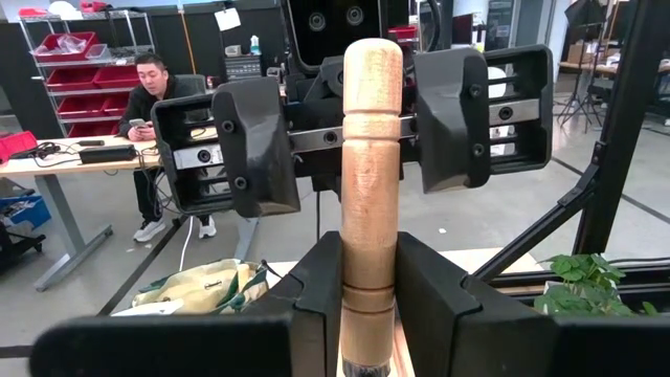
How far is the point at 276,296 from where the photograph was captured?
0.07 m

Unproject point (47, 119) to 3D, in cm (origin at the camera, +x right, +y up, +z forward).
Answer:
(-377.9, 93.2, 436.1)

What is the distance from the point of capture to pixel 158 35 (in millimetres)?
4282

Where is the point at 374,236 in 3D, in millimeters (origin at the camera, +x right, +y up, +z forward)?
(10, -12, 93)

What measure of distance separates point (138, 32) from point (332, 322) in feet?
17.15

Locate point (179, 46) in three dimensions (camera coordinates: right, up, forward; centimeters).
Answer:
(-204.8, 187.5, 434.9)

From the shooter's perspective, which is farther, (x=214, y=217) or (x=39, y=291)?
(x=214, y=217)

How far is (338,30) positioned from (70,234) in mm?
2866

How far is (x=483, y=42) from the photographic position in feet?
11.68

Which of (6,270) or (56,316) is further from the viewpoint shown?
(6,270)

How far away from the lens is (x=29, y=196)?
2.95 meters

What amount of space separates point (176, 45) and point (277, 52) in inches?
51.21

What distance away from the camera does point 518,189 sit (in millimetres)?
3054

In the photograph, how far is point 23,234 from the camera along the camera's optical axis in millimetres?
2469

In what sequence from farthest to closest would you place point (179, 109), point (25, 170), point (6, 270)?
point (6, 270) → point (25, 170) → point (179, 109)

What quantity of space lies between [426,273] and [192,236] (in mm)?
2807

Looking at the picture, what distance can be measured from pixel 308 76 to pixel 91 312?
232.5 centimetres

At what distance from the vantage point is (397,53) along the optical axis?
0.295 ft

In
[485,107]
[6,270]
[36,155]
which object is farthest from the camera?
[6,270]

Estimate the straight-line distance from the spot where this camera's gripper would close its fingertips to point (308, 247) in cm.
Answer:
233.4

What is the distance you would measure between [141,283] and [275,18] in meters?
3.60

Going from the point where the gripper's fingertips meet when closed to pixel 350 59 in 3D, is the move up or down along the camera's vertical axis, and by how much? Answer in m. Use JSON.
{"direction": "up", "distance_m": 0.054}

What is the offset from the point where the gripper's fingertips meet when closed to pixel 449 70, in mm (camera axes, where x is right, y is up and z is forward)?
(34, 67, 24)

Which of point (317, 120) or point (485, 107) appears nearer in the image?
point (485, 107)

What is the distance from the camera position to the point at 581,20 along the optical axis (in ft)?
14.85

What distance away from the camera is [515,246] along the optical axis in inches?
21.84

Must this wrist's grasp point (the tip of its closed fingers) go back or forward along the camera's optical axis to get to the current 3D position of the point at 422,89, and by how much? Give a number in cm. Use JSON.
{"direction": "forward", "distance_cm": 1.9}
